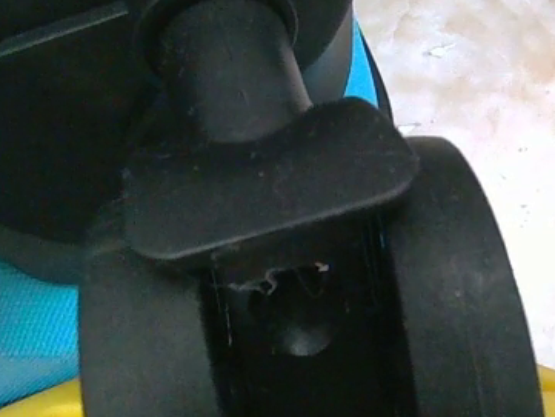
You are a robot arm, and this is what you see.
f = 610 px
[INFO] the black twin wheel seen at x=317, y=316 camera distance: 2.7 in
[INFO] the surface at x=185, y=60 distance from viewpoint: 2.9 in
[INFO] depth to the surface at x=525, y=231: 10.7 in
